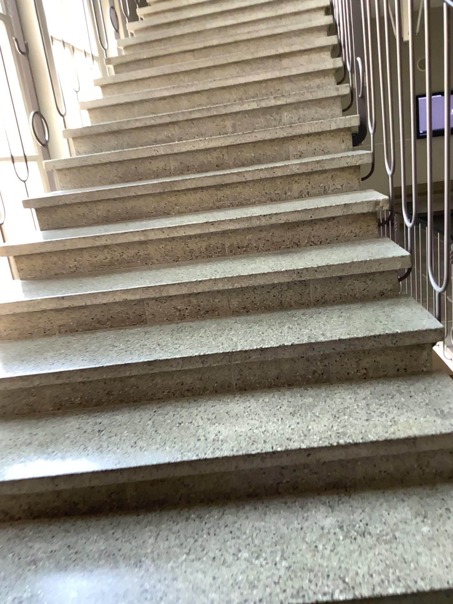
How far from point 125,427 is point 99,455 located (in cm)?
15

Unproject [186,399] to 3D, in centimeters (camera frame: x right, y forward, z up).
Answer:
(-13, 160, -33)

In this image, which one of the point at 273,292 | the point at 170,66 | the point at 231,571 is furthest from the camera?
the point at 170,66

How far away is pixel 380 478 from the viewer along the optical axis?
4.34 ft

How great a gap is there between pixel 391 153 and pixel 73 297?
132cm

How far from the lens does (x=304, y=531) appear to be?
1.20m

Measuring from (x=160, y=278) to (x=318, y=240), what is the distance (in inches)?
25.7

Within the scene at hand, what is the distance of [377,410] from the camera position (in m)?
1.37

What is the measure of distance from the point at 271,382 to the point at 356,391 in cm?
26

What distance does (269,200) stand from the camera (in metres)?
2.26

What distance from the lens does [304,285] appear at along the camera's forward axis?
5.89 feet

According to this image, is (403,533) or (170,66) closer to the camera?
(403,533)

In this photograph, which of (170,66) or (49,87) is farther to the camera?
(170,66)

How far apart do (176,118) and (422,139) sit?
168cm

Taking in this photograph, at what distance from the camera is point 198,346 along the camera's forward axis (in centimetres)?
158

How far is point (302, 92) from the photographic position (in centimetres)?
288

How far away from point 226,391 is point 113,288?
2.02 ft

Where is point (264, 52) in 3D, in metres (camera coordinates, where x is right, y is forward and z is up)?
(0.25, 3.27, 1.59)

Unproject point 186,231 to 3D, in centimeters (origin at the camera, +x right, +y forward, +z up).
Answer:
(-16, 206, 26)

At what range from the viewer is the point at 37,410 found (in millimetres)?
1632

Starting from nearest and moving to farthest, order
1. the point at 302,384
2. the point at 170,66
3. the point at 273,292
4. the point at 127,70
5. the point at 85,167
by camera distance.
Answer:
the point at 302,384 → the point at 273,292 → the point at 85,167 → the point at 170,66 → the point at 127,70

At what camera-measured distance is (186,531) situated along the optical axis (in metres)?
1.25
